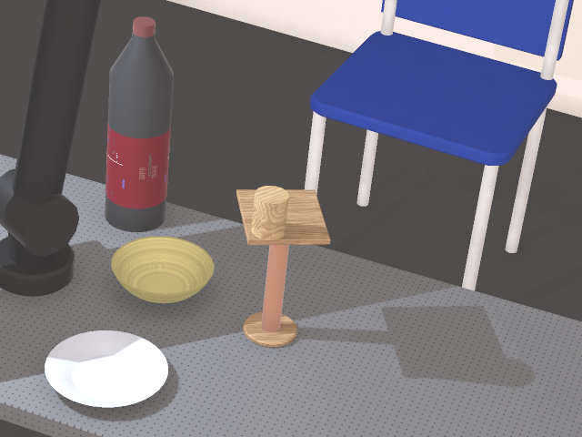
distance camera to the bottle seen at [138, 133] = 2.12 m
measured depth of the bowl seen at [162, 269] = 2.13 m
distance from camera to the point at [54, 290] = 2.06 m
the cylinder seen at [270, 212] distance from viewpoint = 1.87 m
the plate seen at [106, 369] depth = 1.94 m
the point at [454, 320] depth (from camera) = 2.11 m
